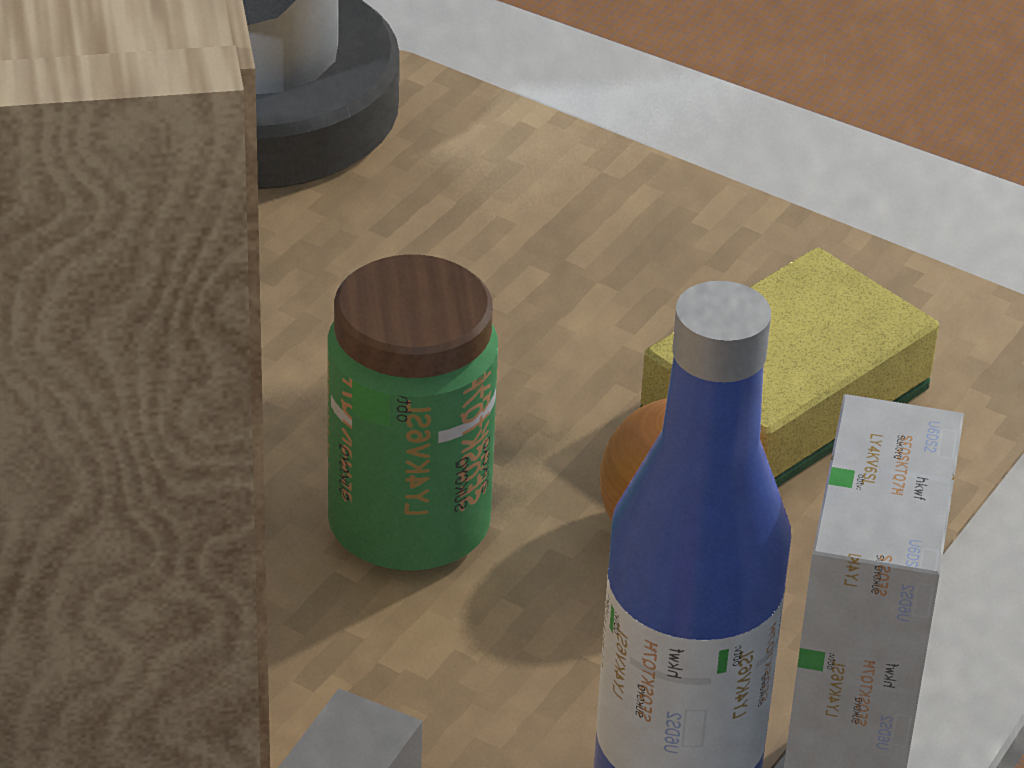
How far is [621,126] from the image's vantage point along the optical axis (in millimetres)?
1460

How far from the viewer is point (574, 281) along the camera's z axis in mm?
1365

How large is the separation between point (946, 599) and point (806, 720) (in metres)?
0.198

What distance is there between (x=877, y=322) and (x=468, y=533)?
0.203m

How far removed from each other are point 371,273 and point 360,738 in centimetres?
18.9

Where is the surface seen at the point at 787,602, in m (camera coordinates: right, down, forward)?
(0.107, 0.085, 1.215)

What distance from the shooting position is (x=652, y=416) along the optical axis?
1.207 m

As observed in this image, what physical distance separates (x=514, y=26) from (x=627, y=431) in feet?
1.212

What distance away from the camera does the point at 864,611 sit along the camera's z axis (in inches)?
39.52

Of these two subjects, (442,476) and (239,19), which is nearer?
(239,19)

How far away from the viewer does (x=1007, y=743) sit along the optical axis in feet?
3.826

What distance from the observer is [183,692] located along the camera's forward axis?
2.669ft

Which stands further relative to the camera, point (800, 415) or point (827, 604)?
point (800, 415)

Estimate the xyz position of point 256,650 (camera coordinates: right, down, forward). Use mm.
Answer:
(-66, 69, 808)

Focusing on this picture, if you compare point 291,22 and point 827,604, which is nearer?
point 827,604

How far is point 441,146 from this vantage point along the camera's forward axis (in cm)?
143.8

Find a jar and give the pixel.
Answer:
(411, 412)

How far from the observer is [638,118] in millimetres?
1465
